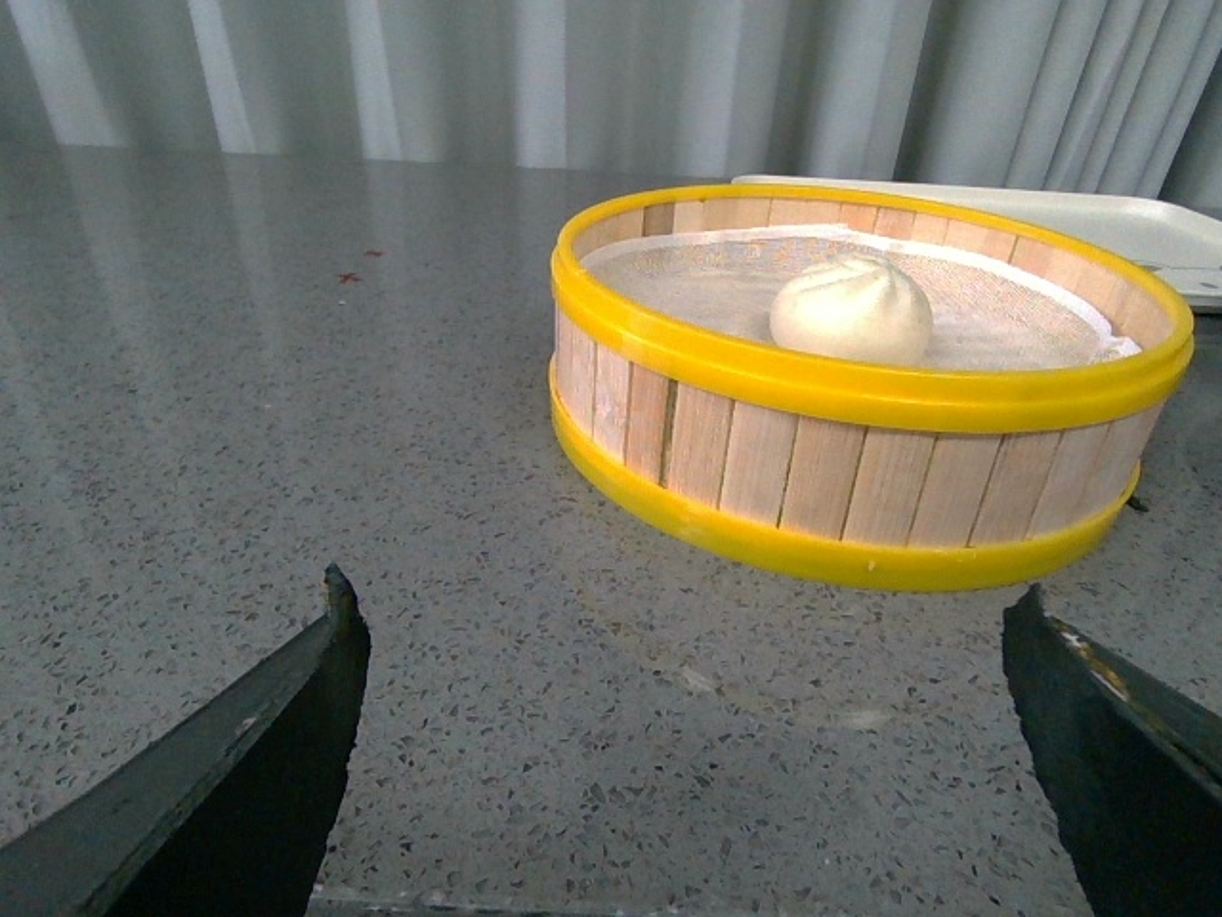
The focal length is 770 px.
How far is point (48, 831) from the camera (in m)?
0.06
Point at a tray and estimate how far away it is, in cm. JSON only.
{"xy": [1146, 228], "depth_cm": 63.4}
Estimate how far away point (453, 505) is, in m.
0.24
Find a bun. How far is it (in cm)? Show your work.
Pixel: (854, 312)
Edges: (775, 301), (931, 315)
Size in pixels = √((931 − 775)² + (315 − 301)²) = 157 px
Real size ≈ 5.5 cm
Depth = focal length × real size ÷ size in pixels = 770 × 5.5 ÷ 157 = 27.0 cm
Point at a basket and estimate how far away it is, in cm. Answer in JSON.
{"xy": [841, 480], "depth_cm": 20.3}
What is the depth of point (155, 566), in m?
0.21
